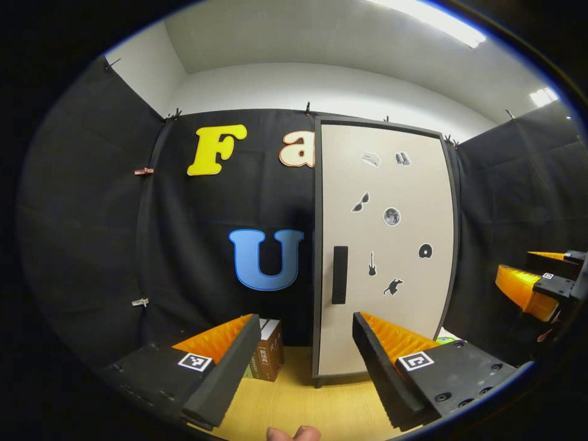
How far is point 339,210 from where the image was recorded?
435 mm

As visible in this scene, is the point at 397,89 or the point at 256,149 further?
the point at 397,89

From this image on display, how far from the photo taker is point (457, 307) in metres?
0.749

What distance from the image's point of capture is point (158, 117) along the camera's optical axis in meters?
0.756

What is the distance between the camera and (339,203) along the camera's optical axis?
436 millimetres

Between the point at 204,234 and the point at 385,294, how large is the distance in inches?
30.65

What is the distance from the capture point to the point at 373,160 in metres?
0.435

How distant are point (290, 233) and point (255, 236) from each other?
0.160m

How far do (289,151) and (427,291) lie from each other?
88.2 centimetres

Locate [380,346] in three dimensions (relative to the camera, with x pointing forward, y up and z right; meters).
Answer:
(0.085, -0.085, 0.050)

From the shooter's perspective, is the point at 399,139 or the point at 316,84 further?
the point at 316,84

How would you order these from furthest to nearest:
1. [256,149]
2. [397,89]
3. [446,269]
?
[397,89], [256,149], [446,269]

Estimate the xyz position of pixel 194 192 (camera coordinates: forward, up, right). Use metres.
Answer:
(0.843, 0.155, -0.476)

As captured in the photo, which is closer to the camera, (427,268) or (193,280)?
(427,268)

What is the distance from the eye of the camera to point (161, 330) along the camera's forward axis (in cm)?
67.8

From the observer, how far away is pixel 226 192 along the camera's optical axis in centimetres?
86.6

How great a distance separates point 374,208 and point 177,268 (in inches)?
34.21

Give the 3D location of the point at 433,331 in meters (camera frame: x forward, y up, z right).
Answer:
(0.369, -0.368, 0.400)

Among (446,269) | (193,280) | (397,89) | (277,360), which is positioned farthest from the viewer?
(397,89)

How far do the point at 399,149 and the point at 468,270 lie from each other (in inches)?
38.99

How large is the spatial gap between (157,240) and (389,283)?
3.134 feet

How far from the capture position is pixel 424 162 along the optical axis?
419 millimetres

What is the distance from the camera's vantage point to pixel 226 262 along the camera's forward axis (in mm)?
842
